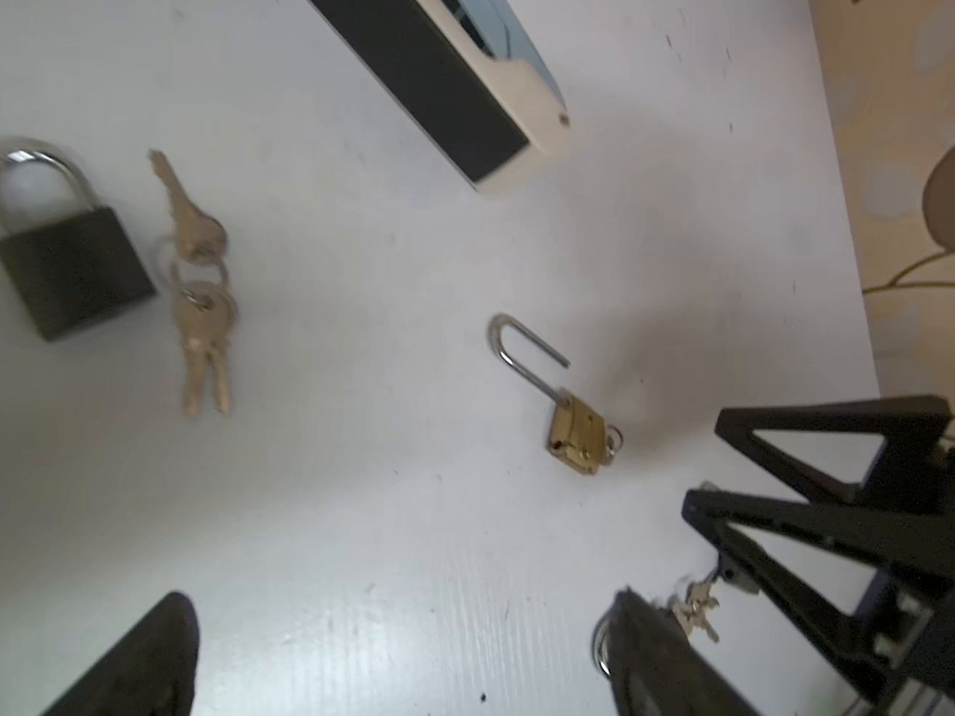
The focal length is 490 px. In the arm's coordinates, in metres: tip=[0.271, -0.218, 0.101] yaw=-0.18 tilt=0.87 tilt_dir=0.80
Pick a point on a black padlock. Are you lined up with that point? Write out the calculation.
Black padlock: pixel (74, 265)
Going straight down, the gripper lands at: (258, 554)
Error right in the image ≈ -0.062 m
Error up in the image ≈ 0.080 m
Image right, in the arm's axes = (cos(yaw), sin(yaw)) = (cos(-0.18), sin(-0.18)) = (0.984, -0.179)
Image up, in the arm's axes = (-sin(yaw), cos(yaw)) = (0.179, 0.984)
Move = error right · image right + error up · image up = -0.062 · (0.984, -0.179) + 0.080 · (0.179, 0.984) = (-0.047, 0.090) m
New position = tip + move = (0.271, -0.218) + (-0.047, 0.090) = (0.224, -0.128) m
Distance to move = √((-0.047)² + 0.090²) = 0.102 m
Lined up (within 0.02 m)? 0.102 ≥ 0.02, so no
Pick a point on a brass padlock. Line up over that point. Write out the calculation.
Brass padlock: pixel (584, 442)
Going straight down, the gripper lands at: (258, 554)
Error right in the image ≈ 0.154 m
Error up in the image ≈ 0.037 m
Image right, in the arm's axes = (cos(yaw), sin(yaw)) = (cos(-0.18), sin(-0.18)) = (0.984, -0.179)
Image up, in the arm's axes = (-sin(yaw), cos(yaw)) = (0.179, 0.984)
Move = error right · image right + error up · image up = 0.154 · (0.984, -0.179) + 0.037 · (0.179, 0.984) = (0.158, 0.009) m
New position = tip + move = (0.271, -0.218) + (0.158, 0.009) = (0.429, -0.209) m
Distance to move = √(0.158² + 0.009²) = 0.158 m
Lined up to begin with (within 0.02 m)? 0.158 ≥ 0.02, so no
